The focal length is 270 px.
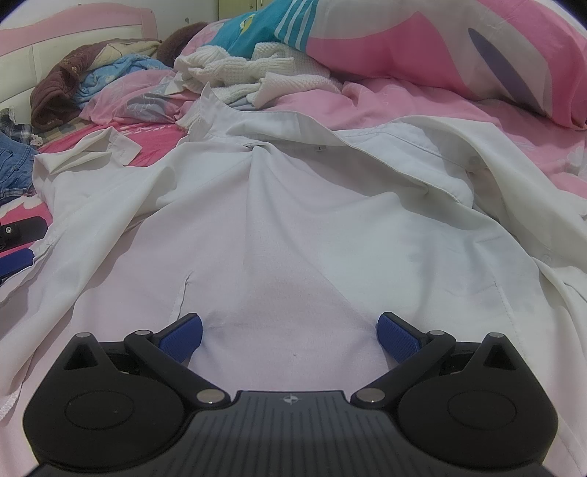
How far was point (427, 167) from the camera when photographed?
0.723ft

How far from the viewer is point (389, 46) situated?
0.341 m

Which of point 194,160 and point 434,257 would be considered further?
point 194,160

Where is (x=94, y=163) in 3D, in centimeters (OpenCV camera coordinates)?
(-26.4, -11.7, 28.3)

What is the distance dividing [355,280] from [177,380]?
0.122 m

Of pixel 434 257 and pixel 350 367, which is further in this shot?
pixel 434 257

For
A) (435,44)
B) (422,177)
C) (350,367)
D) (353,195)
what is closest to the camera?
(350,367)

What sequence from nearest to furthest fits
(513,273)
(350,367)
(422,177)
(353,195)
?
1. (350,367)
2. (513,273)
3. (422,177)
4. (353,195)

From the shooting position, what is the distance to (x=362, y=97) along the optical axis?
13.33 inches

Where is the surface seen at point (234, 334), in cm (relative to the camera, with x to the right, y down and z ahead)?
(-2.8, 4.2, 12.9)

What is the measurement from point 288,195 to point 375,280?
10.8 cm

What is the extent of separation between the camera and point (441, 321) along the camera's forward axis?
0.134 meters

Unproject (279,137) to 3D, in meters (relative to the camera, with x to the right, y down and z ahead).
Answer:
(-0.014, -0.128, 0.292)

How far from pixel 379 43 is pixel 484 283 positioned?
1.370 ft

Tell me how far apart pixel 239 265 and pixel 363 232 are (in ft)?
0.315

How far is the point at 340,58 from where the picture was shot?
411 mm

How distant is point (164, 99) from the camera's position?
0.462m

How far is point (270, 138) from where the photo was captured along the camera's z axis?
30.3 cm

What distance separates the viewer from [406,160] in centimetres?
22.2

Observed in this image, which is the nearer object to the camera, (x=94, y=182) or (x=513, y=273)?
(x=513, y=273)

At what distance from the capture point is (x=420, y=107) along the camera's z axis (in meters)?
0.319

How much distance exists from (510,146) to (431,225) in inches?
4.72

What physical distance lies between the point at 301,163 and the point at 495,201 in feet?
0.668
